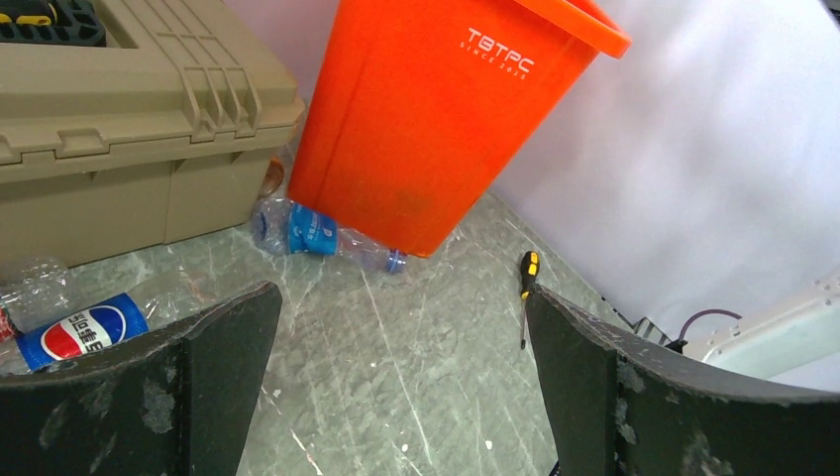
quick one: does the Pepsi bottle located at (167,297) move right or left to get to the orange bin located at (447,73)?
right
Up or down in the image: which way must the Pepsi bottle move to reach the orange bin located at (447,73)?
up
